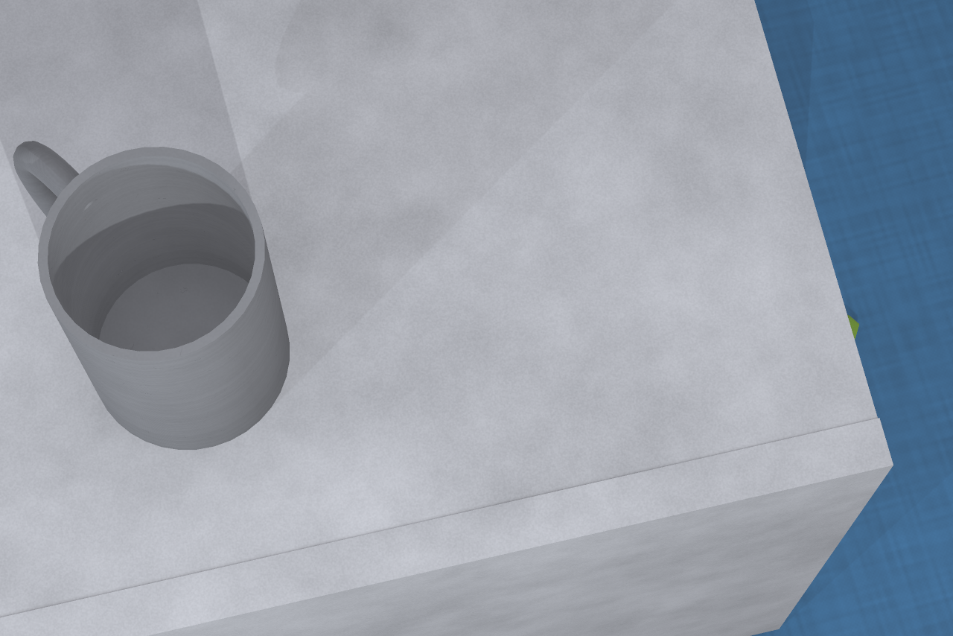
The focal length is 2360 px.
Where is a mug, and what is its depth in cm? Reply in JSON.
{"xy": [160, 288], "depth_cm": 82.5}
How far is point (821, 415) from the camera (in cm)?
81.6
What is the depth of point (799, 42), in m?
1.20
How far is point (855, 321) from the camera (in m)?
1.14
